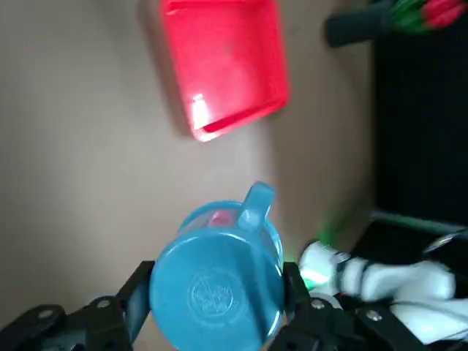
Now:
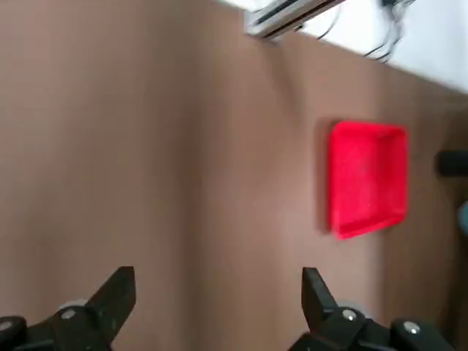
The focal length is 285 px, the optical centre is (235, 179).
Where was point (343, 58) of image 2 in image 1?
out of view
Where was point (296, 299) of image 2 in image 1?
[164, 211]
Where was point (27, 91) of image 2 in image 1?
out of view
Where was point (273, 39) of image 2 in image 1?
out of view
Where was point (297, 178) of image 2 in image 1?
[124, 74]
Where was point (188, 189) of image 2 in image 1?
out of view
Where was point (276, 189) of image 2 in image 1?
[93, 93]
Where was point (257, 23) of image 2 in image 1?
out of view
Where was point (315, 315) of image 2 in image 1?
on the gripper
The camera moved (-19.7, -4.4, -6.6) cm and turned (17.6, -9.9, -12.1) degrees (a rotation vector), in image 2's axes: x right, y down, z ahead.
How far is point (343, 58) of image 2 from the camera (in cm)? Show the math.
Same point in image 1: out of view, so can't triangulate
Depth by eye: about 65.5 cm
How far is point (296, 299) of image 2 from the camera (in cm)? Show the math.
Same point in image 1: (164, 211)
Lens distortion: small
With the camera's turn undone = (164, 211) rotated by (-17.6, 9.9, 12.1) degrees = (196, 291)
Shift in x = 196 - 296 = -100 px
Pixels from centre = 196 - 235 = -39 px
Depth = (focal length * move right - pixels from centre * move ahead) / shift = (285 * (-19.7) - (-39) * (-6.6)) / (-100) = (-5614.5 - 257.4) / (-100) = -5871.9 / (-100) = 58.7 cm
